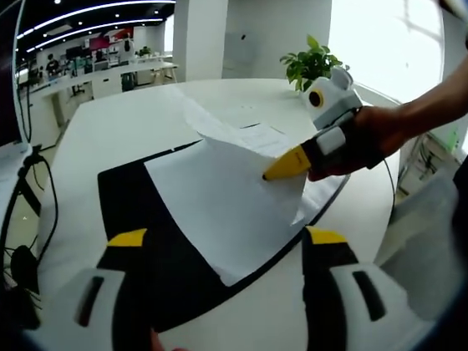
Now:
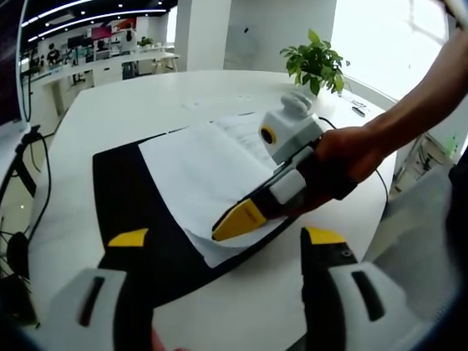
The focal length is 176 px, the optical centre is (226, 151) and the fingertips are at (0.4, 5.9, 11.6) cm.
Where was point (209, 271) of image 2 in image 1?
[225, 289]
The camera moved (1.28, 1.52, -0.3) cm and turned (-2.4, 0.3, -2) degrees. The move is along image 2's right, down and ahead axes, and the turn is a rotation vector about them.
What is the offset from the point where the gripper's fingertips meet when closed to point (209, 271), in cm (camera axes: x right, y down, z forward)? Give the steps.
In image 1: (225, 289)
Lens distortion: too large to triangulate
Estimated depth ≈ 16.8 cm
Right of the camera ≈ -2.0 cm
Down from the camera ≈ 13.8 cm
From the fingertips = (right, down, depth) - fingertips = (-2.0, 13.8, 16.8) - (0.4, 5.9, 11.6) = (-2.4, 7.9, 5.2) cm
Between the fingers? no
